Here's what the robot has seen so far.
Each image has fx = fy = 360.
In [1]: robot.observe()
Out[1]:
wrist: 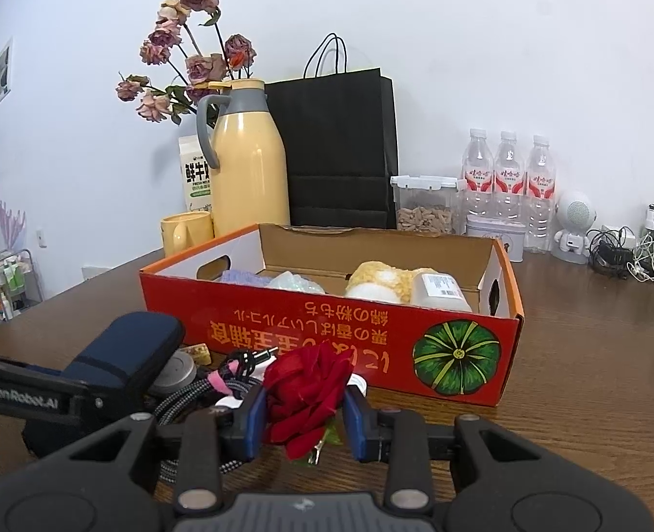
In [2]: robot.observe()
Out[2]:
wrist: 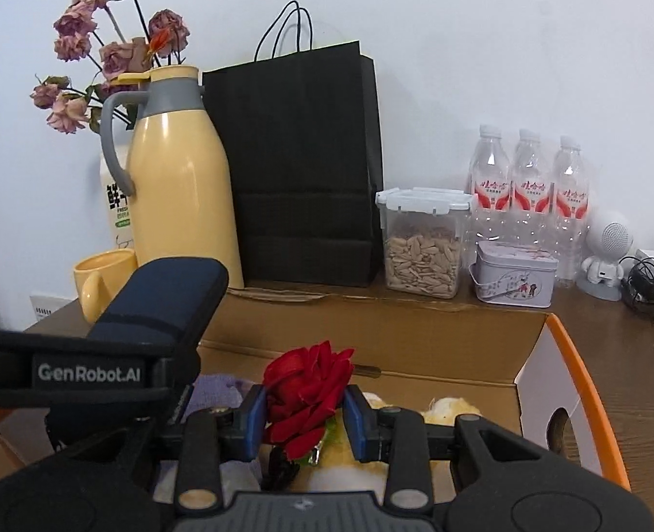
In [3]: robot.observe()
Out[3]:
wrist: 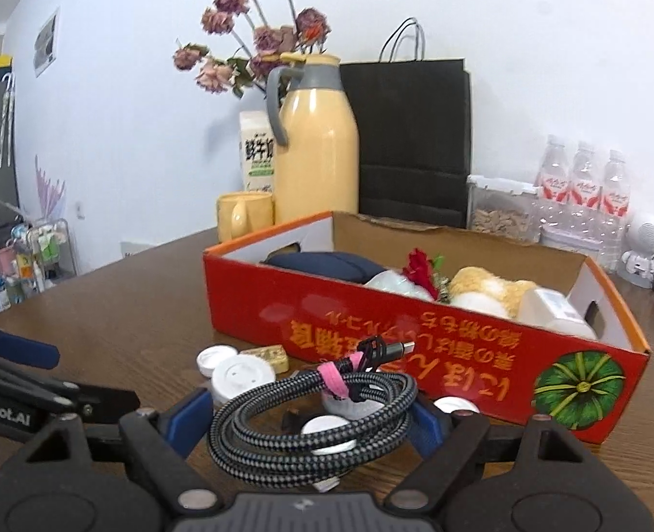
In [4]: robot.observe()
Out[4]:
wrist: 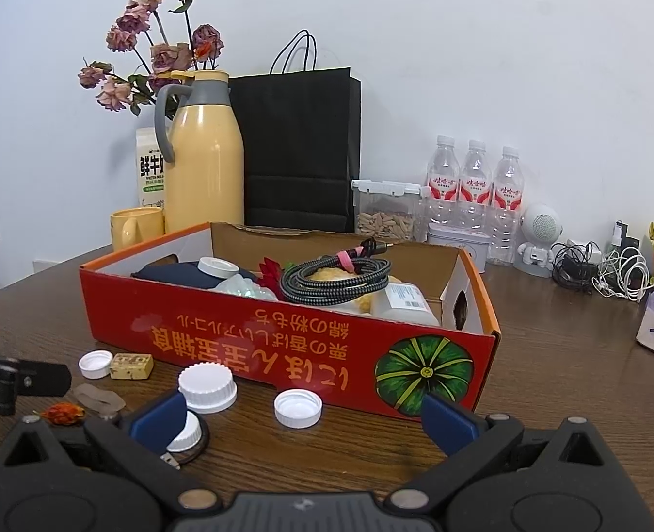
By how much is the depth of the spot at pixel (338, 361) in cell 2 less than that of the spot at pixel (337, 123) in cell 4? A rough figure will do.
45cm
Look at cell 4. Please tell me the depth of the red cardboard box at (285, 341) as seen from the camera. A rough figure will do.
22cm
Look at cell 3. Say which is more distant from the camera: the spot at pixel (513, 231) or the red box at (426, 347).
the spot at pixel (513, 231)
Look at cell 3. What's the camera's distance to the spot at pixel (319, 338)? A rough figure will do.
25cm
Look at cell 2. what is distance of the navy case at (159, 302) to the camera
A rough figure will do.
18cm
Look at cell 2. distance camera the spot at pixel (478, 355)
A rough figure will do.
26cm
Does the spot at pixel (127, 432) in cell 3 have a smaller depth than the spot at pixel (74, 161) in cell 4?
yes
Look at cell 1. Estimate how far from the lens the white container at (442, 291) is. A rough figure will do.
26cm
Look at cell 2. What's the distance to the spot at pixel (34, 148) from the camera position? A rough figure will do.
77cm
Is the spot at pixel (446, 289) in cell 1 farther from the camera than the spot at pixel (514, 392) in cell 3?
yes
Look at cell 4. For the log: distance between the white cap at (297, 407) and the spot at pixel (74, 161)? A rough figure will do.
112cm
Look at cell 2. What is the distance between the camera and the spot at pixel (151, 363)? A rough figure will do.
11cm
